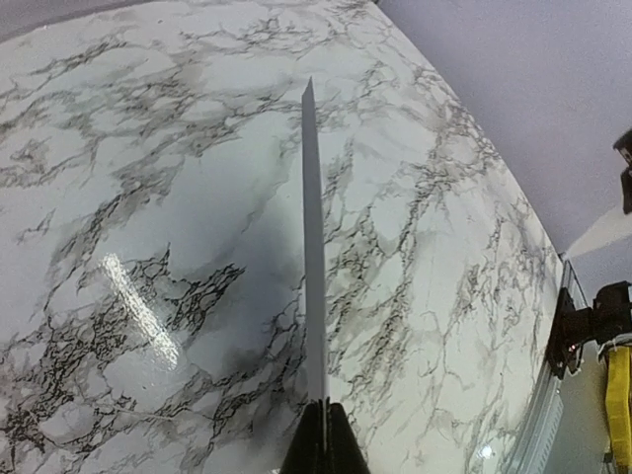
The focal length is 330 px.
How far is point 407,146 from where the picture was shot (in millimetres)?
406

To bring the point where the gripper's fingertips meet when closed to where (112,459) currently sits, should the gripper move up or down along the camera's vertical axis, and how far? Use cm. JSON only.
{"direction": "down", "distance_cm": 8.1}

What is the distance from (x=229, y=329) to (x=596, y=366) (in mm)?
841

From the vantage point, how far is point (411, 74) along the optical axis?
500 millimetres

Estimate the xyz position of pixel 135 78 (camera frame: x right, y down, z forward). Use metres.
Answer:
(-0.168, -0.149, 0.244)

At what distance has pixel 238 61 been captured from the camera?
312 mm

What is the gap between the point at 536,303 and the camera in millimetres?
464

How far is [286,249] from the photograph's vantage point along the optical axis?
0.267m

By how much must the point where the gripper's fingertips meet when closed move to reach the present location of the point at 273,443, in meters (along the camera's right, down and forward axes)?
(-0.036, 0.088, 0.112)

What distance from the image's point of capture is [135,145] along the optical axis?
8.94 inches

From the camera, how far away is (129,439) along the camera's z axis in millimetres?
160

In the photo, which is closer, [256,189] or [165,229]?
[165,229]

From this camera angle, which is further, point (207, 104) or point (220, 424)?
point (207, 104)

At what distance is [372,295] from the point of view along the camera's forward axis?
11.61 inches

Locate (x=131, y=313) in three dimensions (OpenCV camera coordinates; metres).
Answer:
(-0.124, 0.045, 0.190)

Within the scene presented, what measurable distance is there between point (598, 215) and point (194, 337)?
761mm

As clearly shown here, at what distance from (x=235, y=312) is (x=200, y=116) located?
0.564 feet

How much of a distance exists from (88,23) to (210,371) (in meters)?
0.353

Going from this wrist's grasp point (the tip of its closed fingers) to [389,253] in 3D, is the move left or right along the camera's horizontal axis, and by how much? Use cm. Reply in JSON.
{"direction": "right", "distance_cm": 6.5}

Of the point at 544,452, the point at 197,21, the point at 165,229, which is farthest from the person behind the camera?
the point at 544,452

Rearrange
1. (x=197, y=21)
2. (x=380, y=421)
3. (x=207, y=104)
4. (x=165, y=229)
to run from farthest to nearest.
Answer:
(x=197, y=21), (x=207, y=104), (x=380, y=421), (x=165, y=229)

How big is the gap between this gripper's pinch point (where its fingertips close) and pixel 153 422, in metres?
0.146

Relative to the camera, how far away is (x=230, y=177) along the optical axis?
26.2cm

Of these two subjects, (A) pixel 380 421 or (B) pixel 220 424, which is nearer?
(B) pixel 220 424

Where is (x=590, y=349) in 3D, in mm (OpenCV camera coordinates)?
(621, 244, 576)

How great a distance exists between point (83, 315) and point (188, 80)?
0.735 feet

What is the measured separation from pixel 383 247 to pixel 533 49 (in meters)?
0.530
